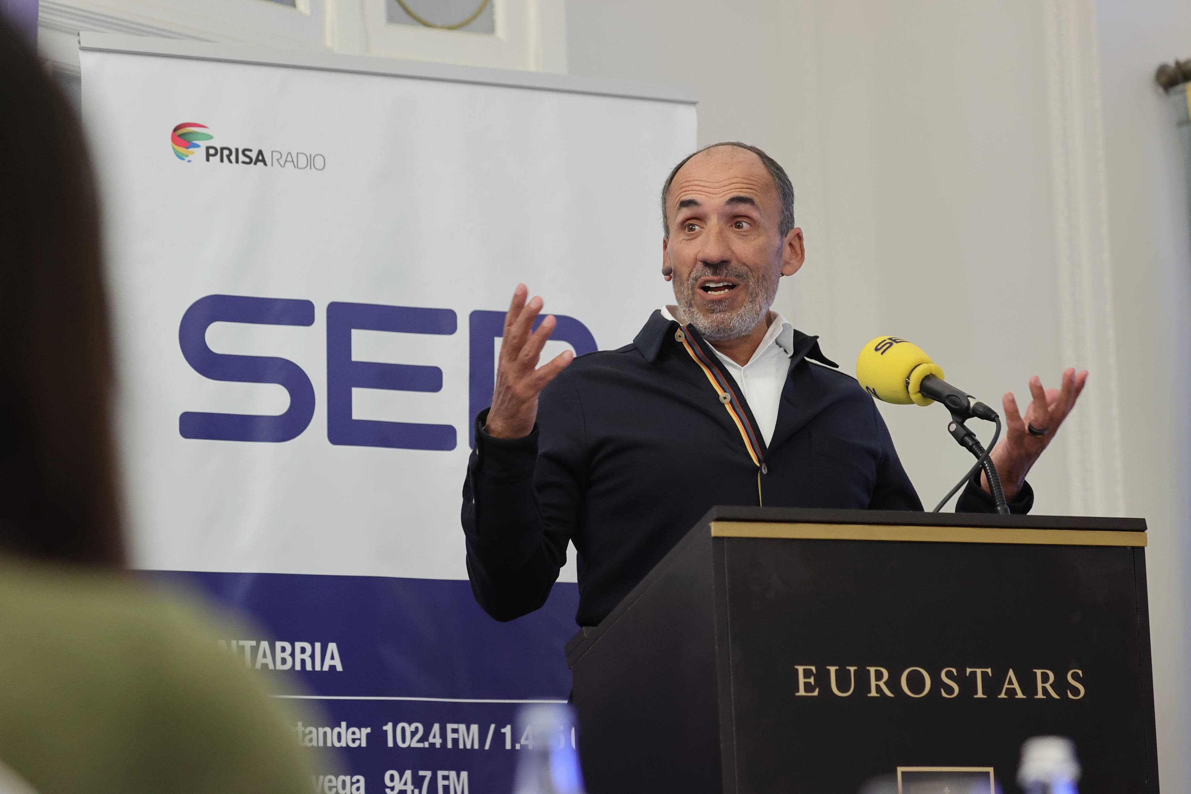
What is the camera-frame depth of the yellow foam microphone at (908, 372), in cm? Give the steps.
Opposite edges: (856, 378), (996, 413)
Physical span parallel to the image plane ~ 15.5 cm
Span in pixels = sqrt((996 - 856)**2 + (413 - 378)**2) = 144 px
Focal length ~ 3930 px
Distance = focal length * physical span / span in pixels = 3930 * 15.5 / 144 = 423.0 cm
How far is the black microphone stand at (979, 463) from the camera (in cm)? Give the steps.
Opposite edges: (997, 414), (997, 508)
Physical span parallel to the image plane ~ 10.0 cm
Span in pixels = 508 - 414 = 94 px
Distance = focal length * physical span / span in pixels = 3930 * 10.0 / 94 = 418.1 cm
